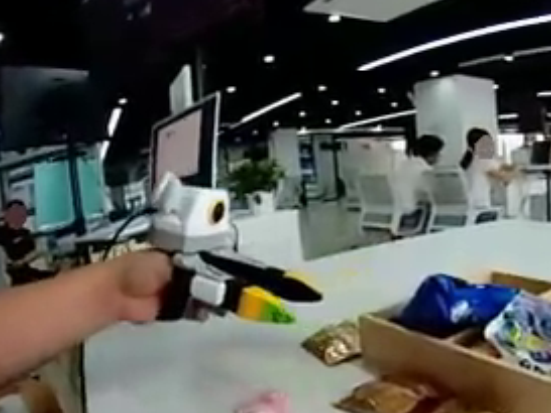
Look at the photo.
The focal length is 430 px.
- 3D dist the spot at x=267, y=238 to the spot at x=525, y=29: 4.07 m.
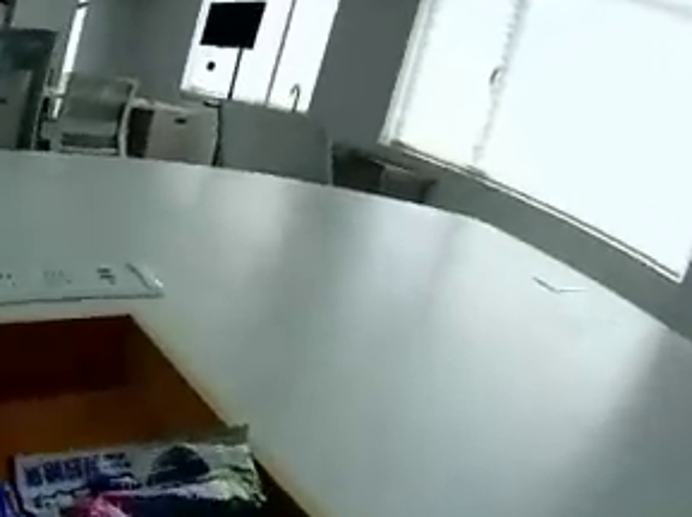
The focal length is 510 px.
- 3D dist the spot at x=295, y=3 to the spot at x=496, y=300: 3.22 m.
